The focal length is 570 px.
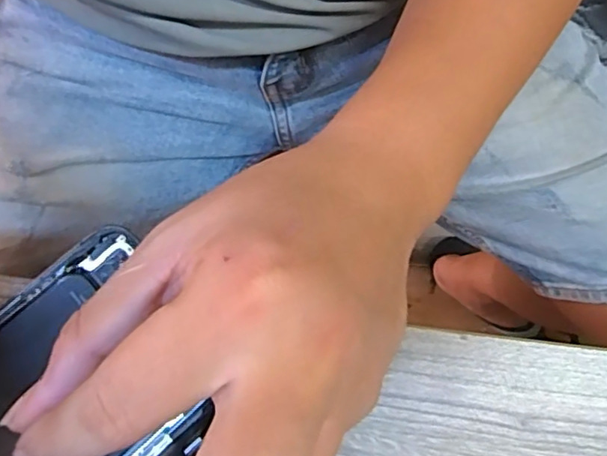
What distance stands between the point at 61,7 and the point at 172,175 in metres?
0.138

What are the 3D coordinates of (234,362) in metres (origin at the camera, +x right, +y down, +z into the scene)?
(-0.017, 0.033, 0.150)

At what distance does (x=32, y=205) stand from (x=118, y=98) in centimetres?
9.6

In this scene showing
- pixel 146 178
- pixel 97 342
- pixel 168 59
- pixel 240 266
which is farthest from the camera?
pixel 146 178

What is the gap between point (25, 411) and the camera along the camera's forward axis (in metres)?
0.185

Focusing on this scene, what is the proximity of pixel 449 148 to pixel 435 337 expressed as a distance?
0.076 m

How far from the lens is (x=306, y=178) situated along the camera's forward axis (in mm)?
188

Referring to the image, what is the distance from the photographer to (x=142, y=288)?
18.6 centimetres

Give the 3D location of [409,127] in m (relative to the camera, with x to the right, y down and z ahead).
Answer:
(0.042, -0.040, 0.216)

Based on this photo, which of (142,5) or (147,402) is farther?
(142,5)

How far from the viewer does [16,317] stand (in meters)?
0.229

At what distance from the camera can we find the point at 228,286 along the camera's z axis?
0.150 meters

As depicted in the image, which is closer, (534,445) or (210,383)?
(210,383)

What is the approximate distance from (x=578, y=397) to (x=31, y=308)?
0.695ft

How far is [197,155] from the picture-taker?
0.438 m

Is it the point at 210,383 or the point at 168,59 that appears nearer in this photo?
the point at 210,383

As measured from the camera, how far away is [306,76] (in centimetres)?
39.3

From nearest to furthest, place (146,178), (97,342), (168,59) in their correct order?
1. (97,342)
2. (168,59)
3. (146,178)

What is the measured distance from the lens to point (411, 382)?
223 mm

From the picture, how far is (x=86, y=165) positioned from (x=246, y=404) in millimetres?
317

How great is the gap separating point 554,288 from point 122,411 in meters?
0.391

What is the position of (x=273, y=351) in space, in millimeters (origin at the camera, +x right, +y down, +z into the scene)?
(-7, 31, 149)

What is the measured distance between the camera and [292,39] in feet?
1.158
